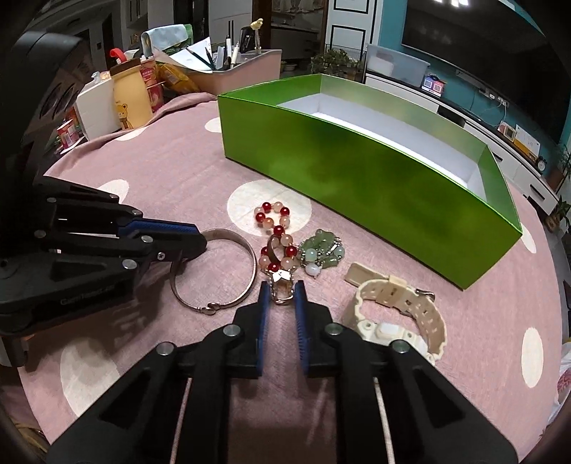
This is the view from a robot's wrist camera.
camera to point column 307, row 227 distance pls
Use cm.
approximately 17.1 centimeters
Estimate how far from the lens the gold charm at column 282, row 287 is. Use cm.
approximately 13.5 centimeters
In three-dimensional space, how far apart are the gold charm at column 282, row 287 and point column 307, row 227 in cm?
approximately 5.7 centimeters
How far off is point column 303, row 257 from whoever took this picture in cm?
approximately 14.0 centimeters
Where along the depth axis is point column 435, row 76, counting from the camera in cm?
approximately 105.6 centimeters
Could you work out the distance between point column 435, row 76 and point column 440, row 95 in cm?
approximately 16.5 centimeters
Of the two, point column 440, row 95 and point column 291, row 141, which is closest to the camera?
point column 291, row 141
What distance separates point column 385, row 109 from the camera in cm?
approximately 25.9 centimeters
